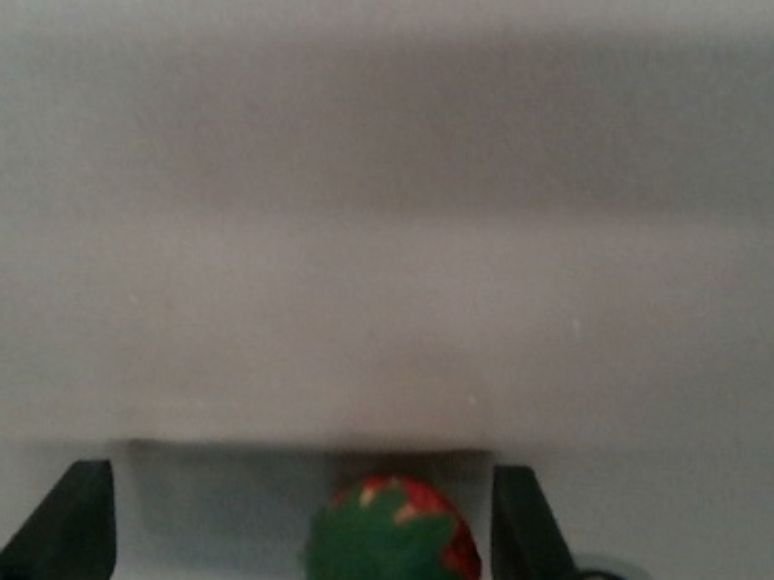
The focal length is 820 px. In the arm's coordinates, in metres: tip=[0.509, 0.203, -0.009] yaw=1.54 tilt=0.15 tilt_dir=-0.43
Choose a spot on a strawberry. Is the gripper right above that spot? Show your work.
Strawberry: at (389, 555)
Going straight down, the gripper lands at: (310, 496)
Offset right in the image ≈ 0.016 m
Offset up in the image ≈ 0.007 m (measured parallel to the ground, though from here the point appears below the landing spot)
Image right, in the arm's axes = (cos(yaw), sin(yaw)) = (cos(1.54), sin(1.54)) = (0.031, 1.000)
Image up, in the arm's axes = (-sin(yaw), cos(yaw)) = (-1.000, 0.031)
Move = offset right × image right + offset up × image up = 0.016 × (0.031, 1.000) + 0.007 × (-1.000, 0.031) = (-0.007, 0.016) m
Goal = tip + move = (0.509, 0.203) + (-0.007, 0.016) = (0.502, 0.219) m
Length of the move = √((-0.007)² + 0.016²) = 0.017 m
Lined up (within 0.02 m)? 0.017 < 0.02, so yes
